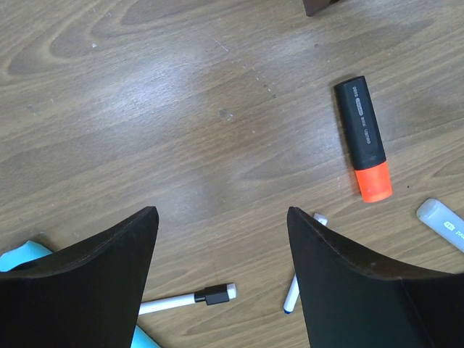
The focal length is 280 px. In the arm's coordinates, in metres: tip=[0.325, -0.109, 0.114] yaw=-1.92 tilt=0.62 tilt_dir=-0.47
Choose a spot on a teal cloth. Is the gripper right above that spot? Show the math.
Teal cloth: at (31, 250)
Going straight down, the gripper lands at: (217, 169)
Gap right in the image ≈ -0.157 m
Gap up in the image ≈ -0.062 m
Image right, in the arm's axes = (cos(yaw), sin(yaw)) = (cos(-1.92), sin(-1.92)) = (-0.342, -0.940)
Image up, in the arm's axes = (-sin(yaw), cos(yaw)) = (0.940, -0.342)
Move = gap right × image right + gap up × image up = -0.157 × (-0.342, -0.940) + (-0.062) × (0.940, -0.342) = (-0.005, 0.169) m
Goal = tip + move = (0.325, -0.109) + (-0.005, 0.169) = (0.320, 0.060) m
Length of the move = √((-0.005)² + 0.169²) = 0.169 m
Lined up (within 0.02 m)? 0.169 ≥ 0.02, so no
